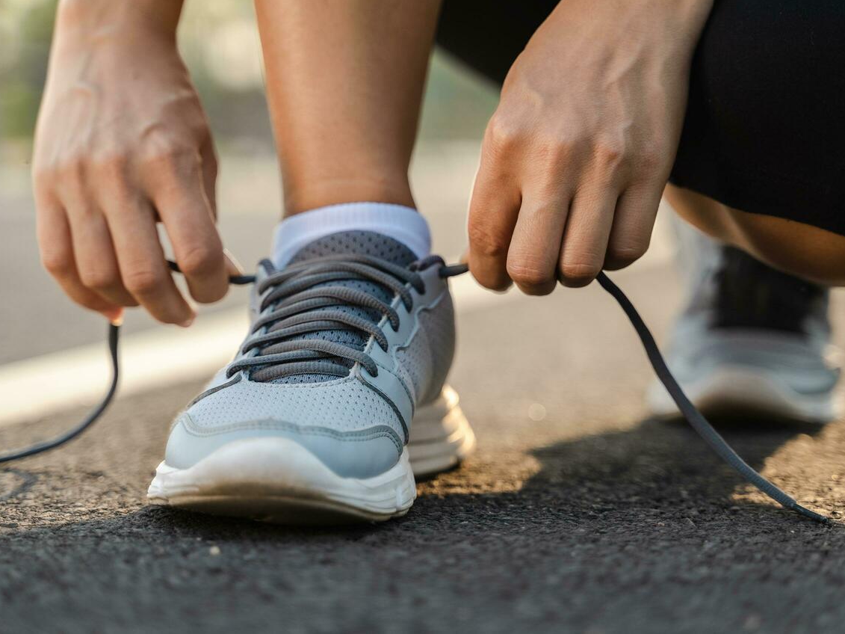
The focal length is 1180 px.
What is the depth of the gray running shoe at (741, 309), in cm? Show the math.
Opposite edges: (708, 236), (708, 415)
Actual span across the line of sight ≈ 22.4 cm
Span in the image = 415 - 236 = 179 px
Depth = focal length · actual span / span in the image = 1180 · 22.4 / 179 = 147.7 cm
